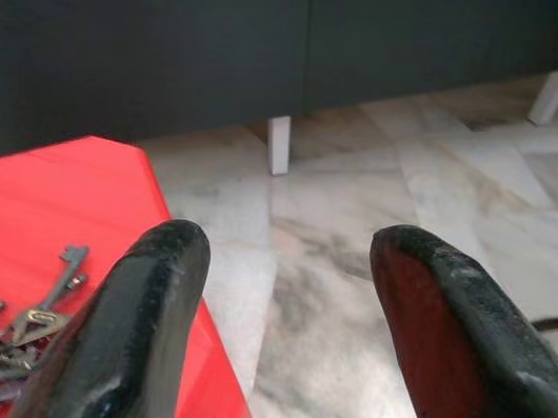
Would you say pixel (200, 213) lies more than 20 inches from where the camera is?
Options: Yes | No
Yes
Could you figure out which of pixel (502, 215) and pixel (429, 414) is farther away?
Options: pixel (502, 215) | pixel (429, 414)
pixel (502, 215)
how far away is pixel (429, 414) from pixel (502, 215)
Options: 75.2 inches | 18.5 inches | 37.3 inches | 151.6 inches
37.3 inches
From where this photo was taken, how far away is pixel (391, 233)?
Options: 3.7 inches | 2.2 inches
3.7 inches
